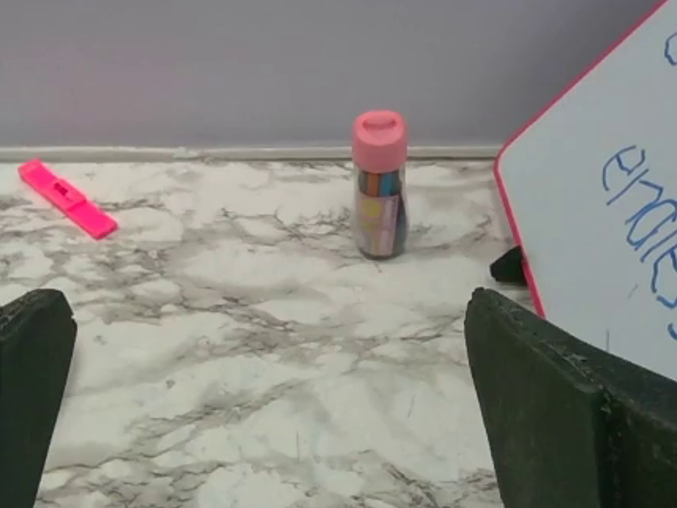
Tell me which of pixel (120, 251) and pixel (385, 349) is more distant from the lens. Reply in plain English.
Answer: Pixel (120, 251) lies farther out.
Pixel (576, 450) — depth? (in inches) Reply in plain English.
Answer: Somewhere near 3.7 inches.
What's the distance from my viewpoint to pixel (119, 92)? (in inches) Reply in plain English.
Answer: It's about 28.0 inches away.
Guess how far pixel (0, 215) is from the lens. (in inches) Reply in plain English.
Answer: The camera is 26.4 inches from pixel (0, 215).
